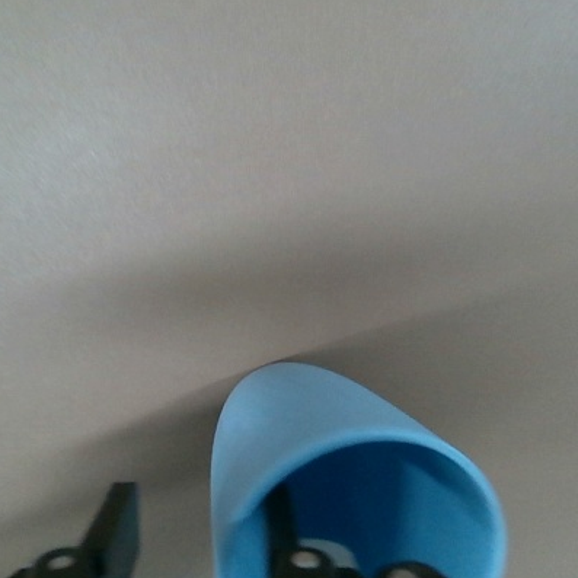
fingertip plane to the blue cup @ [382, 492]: 39 millimetres
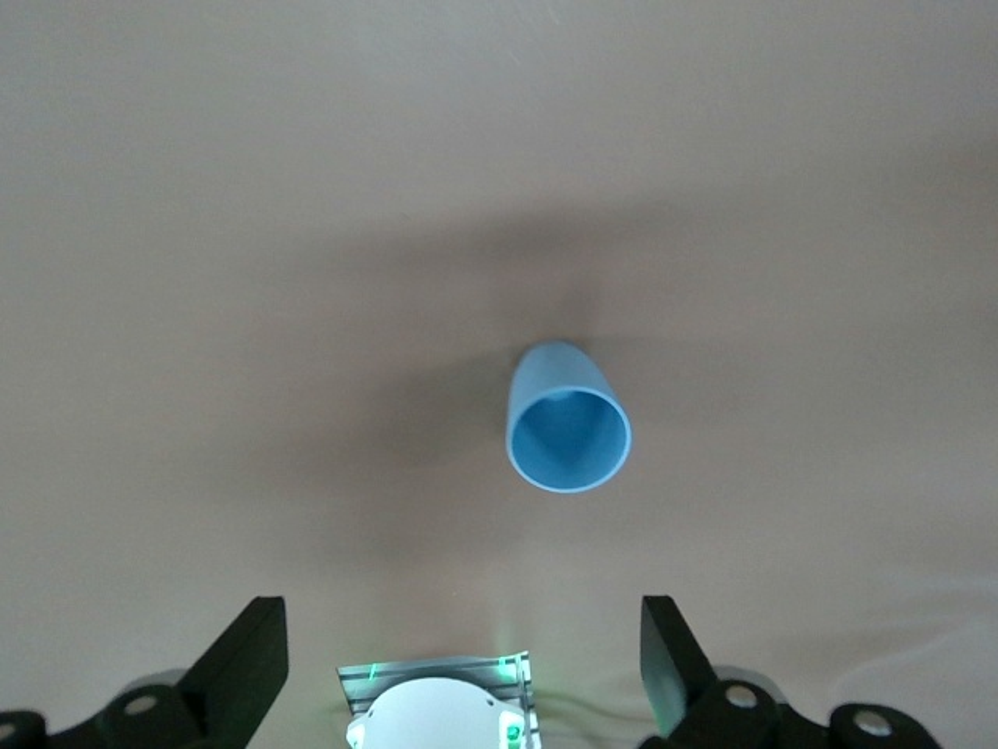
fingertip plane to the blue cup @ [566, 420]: 293 millimetres
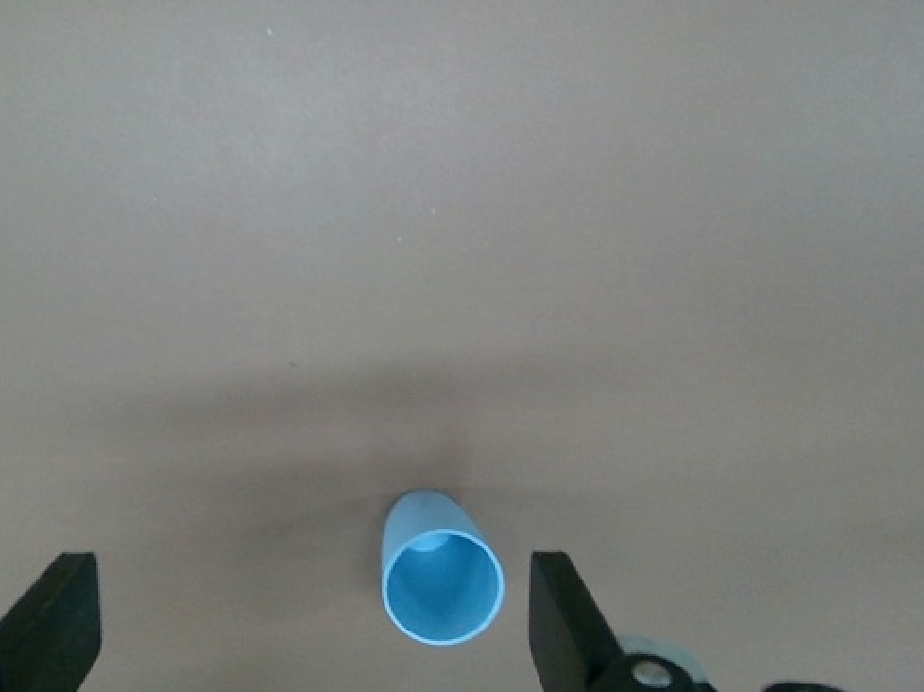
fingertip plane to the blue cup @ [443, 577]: 359 millimetres
